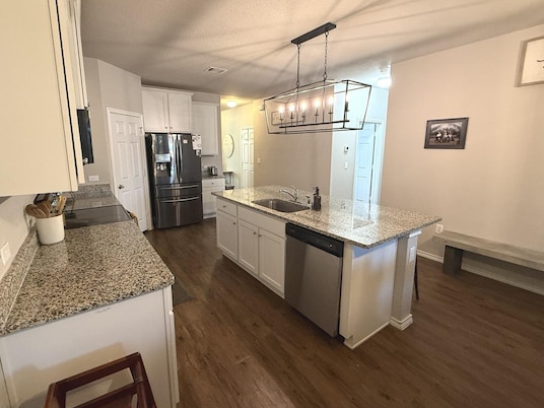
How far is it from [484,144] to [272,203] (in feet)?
8.06

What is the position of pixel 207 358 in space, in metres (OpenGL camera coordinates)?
(-0.47, -1.11, -1.88)

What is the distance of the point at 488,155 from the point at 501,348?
1954 millimetres

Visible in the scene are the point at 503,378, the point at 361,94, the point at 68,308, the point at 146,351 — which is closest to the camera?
the point at 68,308

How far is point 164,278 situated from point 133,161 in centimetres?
343

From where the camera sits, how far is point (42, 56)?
0.76 meters

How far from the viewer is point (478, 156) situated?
299 centimetres

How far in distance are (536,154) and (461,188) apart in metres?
0.70

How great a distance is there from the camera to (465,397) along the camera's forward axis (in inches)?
66.2

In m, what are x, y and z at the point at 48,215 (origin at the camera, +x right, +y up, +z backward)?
(-1.42, -0.07, -1.55)

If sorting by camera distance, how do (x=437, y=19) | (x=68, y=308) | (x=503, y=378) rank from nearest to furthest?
(x=68, y=308) → (x=503, y=378) → (x=437, y=19)

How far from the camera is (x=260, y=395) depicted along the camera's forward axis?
163 cm

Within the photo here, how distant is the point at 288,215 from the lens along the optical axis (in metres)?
2.28

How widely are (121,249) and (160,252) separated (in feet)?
7.47

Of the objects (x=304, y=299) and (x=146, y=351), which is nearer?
(x=146, y=351)

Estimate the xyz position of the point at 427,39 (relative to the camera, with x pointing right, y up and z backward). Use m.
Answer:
(1.66, 1.77, -2.72)

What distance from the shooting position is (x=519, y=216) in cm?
282

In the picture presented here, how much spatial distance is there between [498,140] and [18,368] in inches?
162

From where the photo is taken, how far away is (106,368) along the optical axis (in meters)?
1.02

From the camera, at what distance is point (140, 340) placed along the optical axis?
3.97ft

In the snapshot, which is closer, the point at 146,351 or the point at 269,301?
the point at 146,351

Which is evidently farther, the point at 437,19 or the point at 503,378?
the point at 437,19

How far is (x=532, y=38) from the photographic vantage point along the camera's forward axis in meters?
2.52
